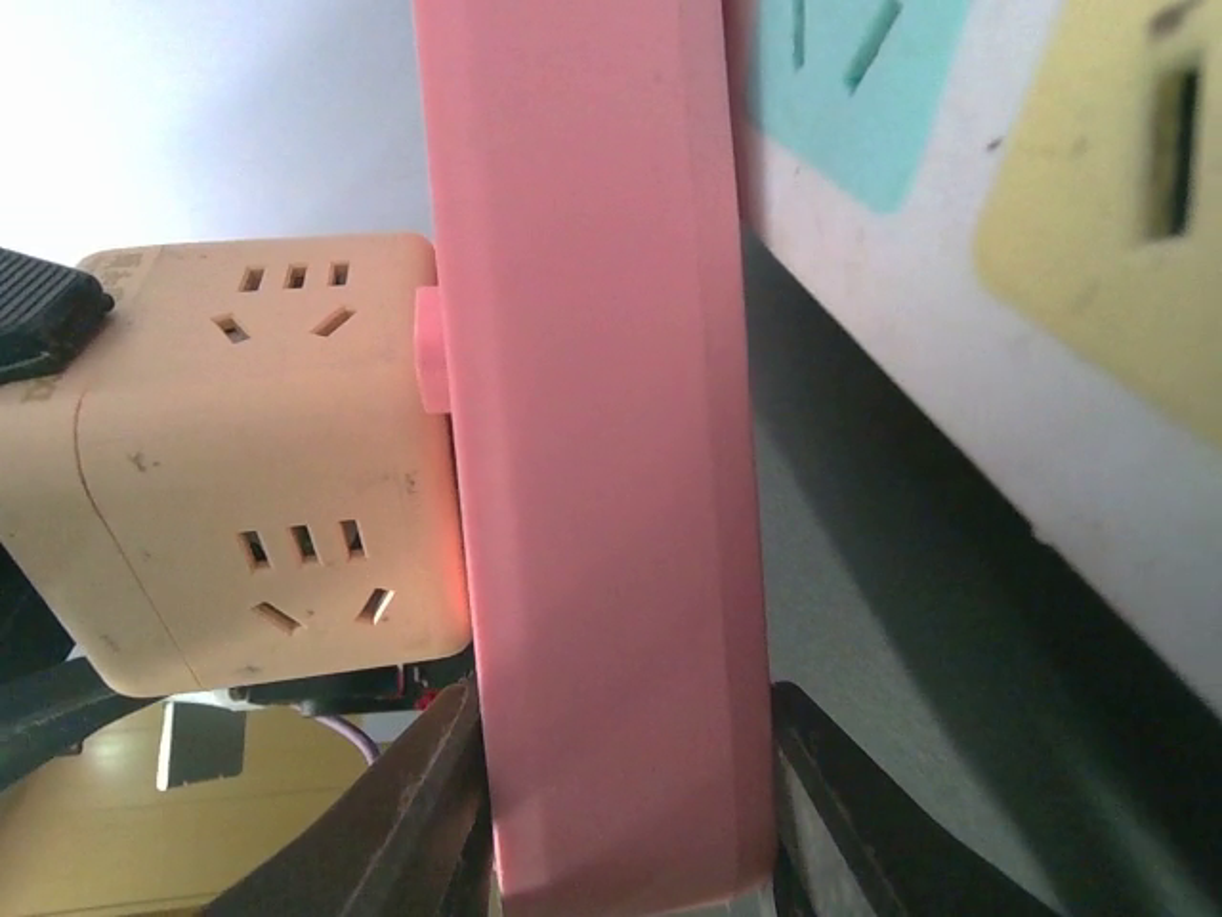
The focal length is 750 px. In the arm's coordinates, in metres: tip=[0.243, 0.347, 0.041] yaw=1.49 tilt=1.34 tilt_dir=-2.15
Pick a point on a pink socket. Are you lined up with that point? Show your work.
Pink socket: pixel (594, 383)
Going straight down, the gripper lands at: (900, 696)
Gap right in the picture ~ 0.024 m, after correcting for the viewing angle (in raw pixels, the point is left of the landing spot)
Gap up in the picture ~ 0.040 m
Picture right, in the arm's axes = (cos(yaw), sin(yaw)) = (cos(1.49), sin(1.49)) = (0.081, 0.997)
Picture up, in the arm's axes = (-sin(yaw), cos(yaw)) = (-0.997, 0.081)
Move = gap right * picture right + gap up * picture up = 0.024 * (0.081, 0.997) + 0.040 * (-0.997, 0.081) = (-0.038, 0.027) m
Target = tip + move = (0.243, 0.347) + (-0.038, 0.027) = (0.205, 0.374) m
Length of the move = sqrt((-0.038)**2 + 0.027**2) = 0.047 m
Lined up (within 0.02 m)? 0.047 >= 0.02, so no
